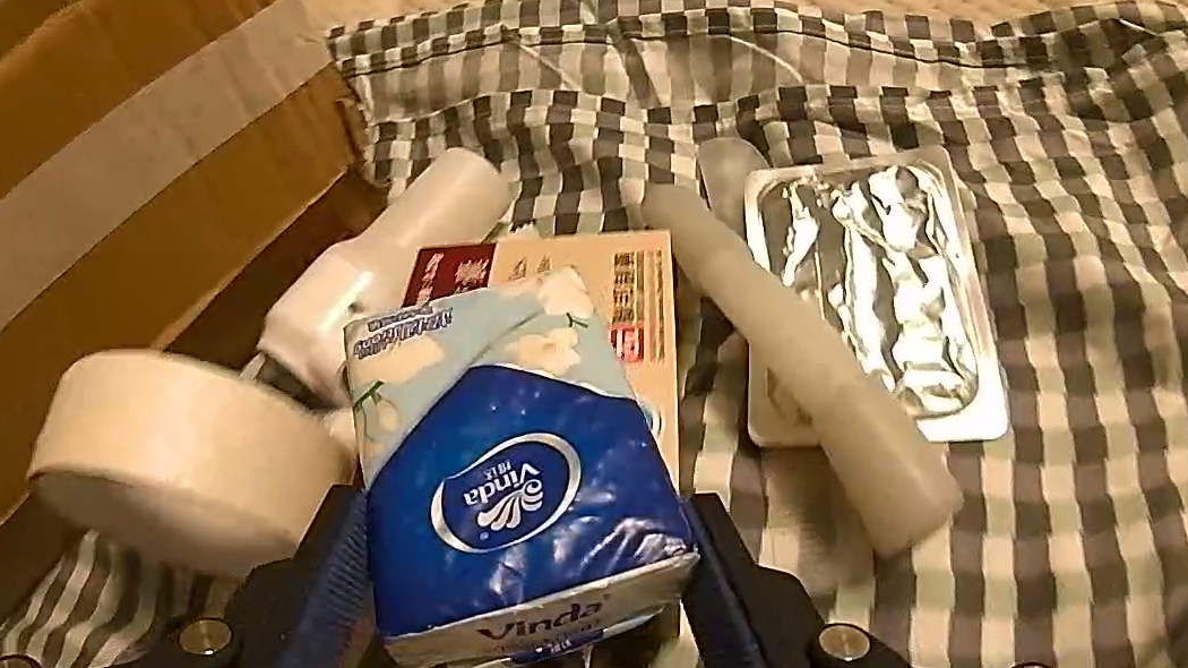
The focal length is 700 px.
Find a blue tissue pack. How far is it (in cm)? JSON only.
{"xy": [528, 522], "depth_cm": 10.2}
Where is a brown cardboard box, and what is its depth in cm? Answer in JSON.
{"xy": [127, 154], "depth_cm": 17.4}
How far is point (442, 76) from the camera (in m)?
0.294
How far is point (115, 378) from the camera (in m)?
0.133
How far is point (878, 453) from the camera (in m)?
0.135
